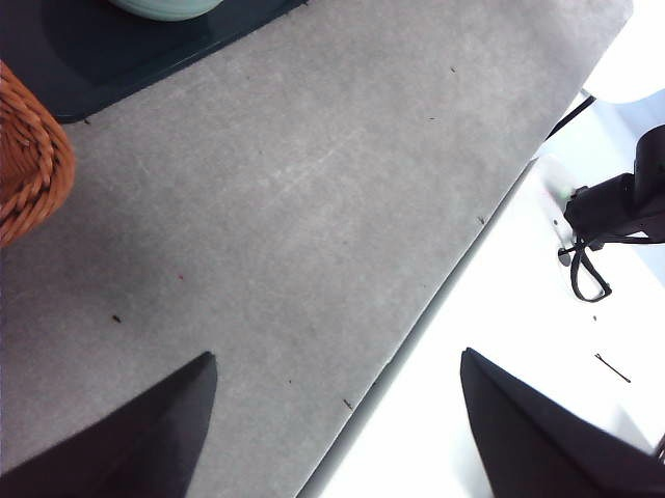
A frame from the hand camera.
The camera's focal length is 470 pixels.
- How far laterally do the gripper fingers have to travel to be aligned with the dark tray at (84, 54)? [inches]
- left: 6.4 inches
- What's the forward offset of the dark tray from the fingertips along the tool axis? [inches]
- approx. 8.5 inches
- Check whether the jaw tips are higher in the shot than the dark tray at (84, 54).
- no
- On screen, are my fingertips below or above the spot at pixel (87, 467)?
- above
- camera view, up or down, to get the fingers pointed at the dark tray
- up
